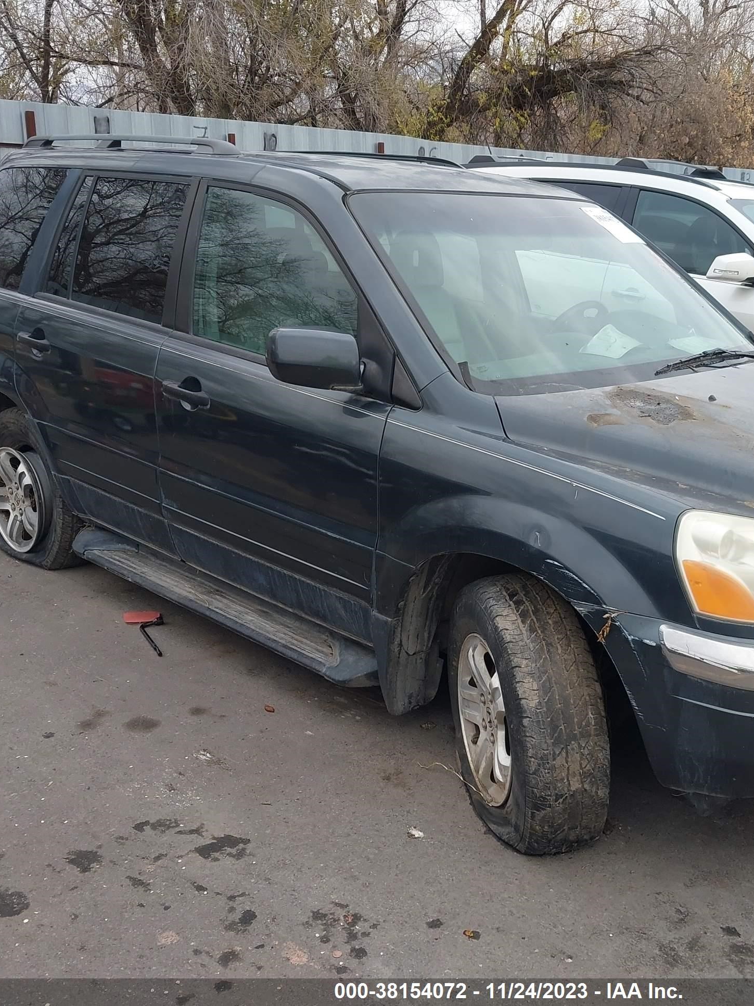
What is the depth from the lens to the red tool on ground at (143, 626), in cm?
462.1
